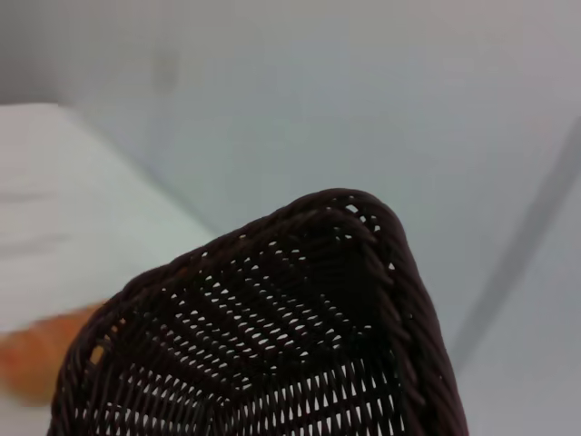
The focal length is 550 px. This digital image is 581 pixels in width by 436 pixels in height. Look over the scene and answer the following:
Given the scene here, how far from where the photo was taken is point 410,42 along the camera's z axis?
0.395 metres

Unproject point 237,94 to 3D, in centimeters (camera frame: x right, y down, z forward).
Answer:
(-5.7, -12.0, 52.9)

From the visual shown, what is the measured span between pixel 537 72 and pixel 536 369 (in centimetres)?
20.4

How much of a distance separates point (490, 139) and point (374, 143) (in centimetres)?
9.4

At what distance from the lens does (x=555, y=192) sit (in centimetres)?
35.4

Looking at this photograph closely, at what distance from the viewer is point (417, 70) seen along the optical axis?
398mm

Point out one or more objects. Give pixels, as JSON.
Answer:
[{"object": "basket", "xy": [271, 355]}, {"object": "long bread", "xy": [35, 355]}]

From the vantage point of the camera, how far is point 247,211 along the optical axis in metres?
0.563

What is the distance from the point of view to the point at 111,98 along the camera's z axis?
2.213ft

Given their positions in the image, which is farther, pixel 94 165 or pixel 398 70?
pixel 94 165

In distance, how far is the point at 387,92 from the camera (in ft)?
1.373

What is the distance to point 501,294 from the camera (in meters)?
0.396

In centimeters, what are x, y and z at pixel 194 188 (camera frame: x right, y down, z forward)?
(-11.4, -3.4, 61.2)

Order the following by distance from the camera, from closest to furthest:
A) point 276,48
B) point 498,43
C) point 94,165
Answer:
point 498,43 < point 276,48 < point 94,165

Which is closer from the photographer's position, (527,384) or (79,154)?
(527,384)

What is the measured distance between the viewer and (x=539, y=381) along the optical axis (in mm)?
394

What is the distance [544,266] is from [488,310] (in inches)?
2.19

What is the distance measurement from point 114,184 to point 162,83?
0.130 m
